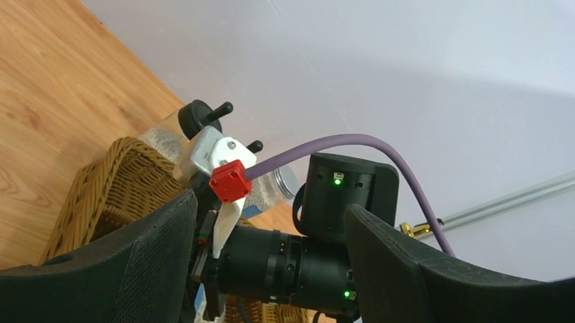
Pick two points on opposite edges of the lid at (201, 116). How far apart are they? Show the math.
True span ≈ 7.0 cm
Endpoints: (178, 123), (232, 109)
Span in the image = √((232 - 178)² + (123 - 109)²) = 56 px
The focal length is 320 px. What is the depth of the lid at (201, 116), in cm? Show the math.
Distance from the camera = focal length · true span / span in the image = 320 · 7.0 / 56 = 40.0 cm
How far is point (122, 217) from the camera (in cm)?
31.1
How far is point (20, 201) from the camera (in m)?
0.29
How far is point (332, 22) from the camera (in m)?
0.52
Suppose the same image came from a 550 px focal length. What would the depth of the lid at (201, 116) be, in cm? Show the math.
Distance from the camera = focal length · true span / span in the image = 550 · 7.0 / 56 = 68.8 cm
